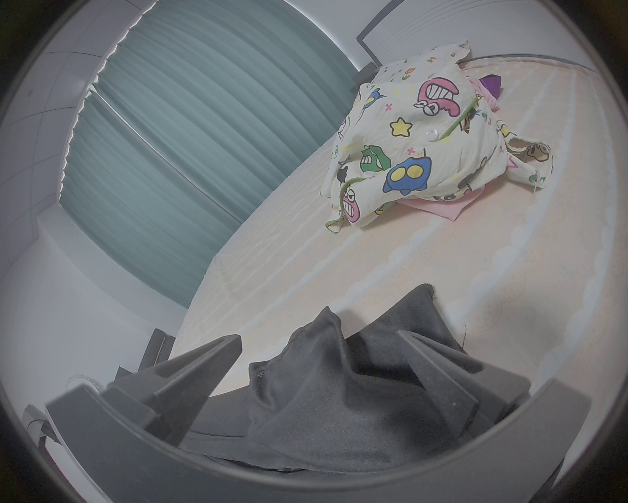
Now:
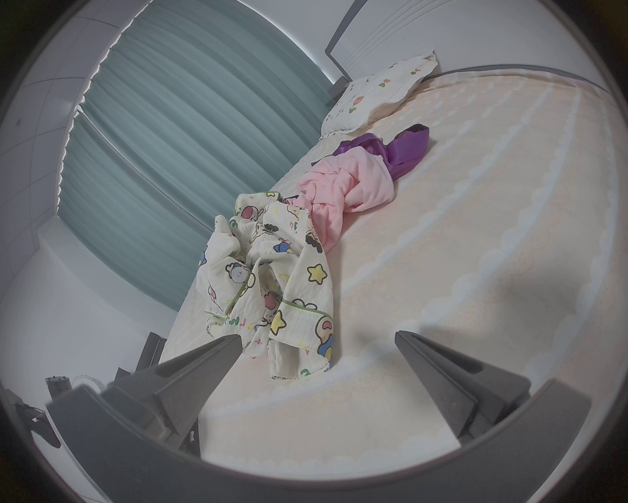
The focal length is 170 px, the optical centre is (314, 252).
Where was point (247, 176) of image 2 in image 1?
[271, 156]
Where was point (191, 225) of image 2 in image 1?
[208, 209]
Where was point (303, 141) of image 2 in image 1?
[330, 123]
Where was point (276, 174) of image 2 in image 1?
[303, 155]
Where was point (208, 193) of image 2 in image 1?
[229, 173]
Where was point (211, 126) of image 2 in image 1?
[237, 104]
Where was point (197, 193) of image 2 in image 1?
[217, 173]
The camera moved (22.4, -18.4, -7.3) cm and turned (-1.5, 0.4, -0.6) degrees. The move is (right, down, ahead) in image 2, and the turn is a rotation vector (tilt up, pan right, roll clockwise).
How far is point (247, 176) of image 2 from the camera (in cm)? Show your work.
Match in image 1: (271, 156)
Lens distortion: too large to triangulate
Estimated depth ≈ 132.8 cm
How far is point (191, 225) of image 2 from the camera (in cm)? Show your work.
Match in image 1: (208, 209)
Lens distortion: too large to triangulate
Estimated depth ≈ 144.8 cm
